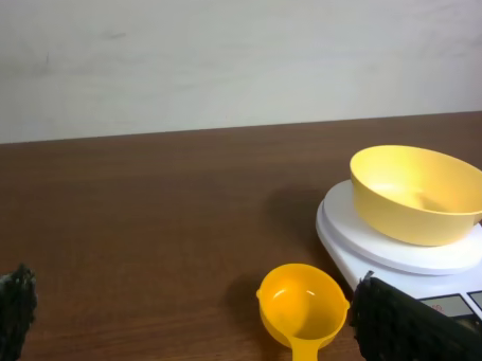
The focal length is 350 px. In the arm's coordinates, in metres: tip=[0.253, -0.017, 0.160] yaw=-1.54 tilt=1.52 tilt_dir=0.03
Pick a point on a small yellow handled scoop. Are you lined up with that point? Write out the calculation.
Small yellow handled scoop: at (303, 302)
Spot straight below the gripper: below the picture
Gap right in the picture: about 0.075 m
Gap up in the picture: about 0.113 m
Picture right, in the arm's axes = (cos(yaw), sin(yaw)) = (cos(-1.54), sin(-1.54)) = (0.031, -1.000)
Picture up, in the arm's axes = (-sin(yaw), cos(yaw)) = (1.000, 0.031)
Move = gap right * picture right + gap up * picture up = 0.075 * (0.031, -1.000) + 0.113 * (1.000, 0.031) = (0.115, -0.071) m
Target = tip + move = (0.253, -0.017) + (0.115, -0.071) = (0.368, -0.088) m
Length of the move = sqrt(0.115^2 + (-0.071)^2) = 0.135 m
Lined up (within 0.02 m)? 0.135 >= 0.02, so no
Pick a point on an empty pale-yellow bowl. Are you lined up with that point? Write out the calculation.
Empty pale-yellow bowl: at (423, 193)
Spot straight below the gripper: below the picture
Gap right in the picture: about 0.229 m
Gap up in the picture: about 0.234 m
Picture right, in the arm's axes = (cos(yaw), sin(yaw)) = (cos(-1.54), sin(-1.54)) = (0.031, -1.000)
Picture up, in the arm's axes = (-sin(yaw), cos(yaw)) = (1.000, 0.031)
Move = gap right * picture right + gap up * picture up = 0.229 * (0.031, -1.000) + 0.234 * (1.000, 0.031) = (0.241, -0.222) m
Target = tip + move = (0.253, -0.017) + (0.241, -0.222) = (0.494, -0.239) m
Length of the move = sqrt(0.241^2 + (-0.222)^2) = 0.328 m
Lined up (within 0.02 m)? 0.328 >= 0.02, so no
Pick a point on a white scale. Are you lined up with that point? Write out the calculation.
White scale: at (342, 244)
Spot straight below the gripper: below the picture
Gap right in the picture: about 0.130 m
Gap up in the picture: about 0.182 m
Picture right, in the arm's axes = (cos(yaw), sin(yaw)) = (cos(-1.54), sin(-1.54)) = (0.031, -1.000)
Picture up, in the arm's axes = (-sin(yaw), cos(yaw)) = (1.000, 0.031)
Move = gap right * picture right + gap up * picture up = 0.130 * (0.031, -1.000) + 0.182 * (1.000, 0.031) = (0.186, -0.124) m
Target = tip + move = (0.253, -0.017) + (0.186, -0.124) = (0.439, -0.141) m
Length of the move = sqrt(0.186^2 + (-0.124)^2) = 0.224 m
Lined up (within 0.02 m)? 0.224 >= 0.02, so no
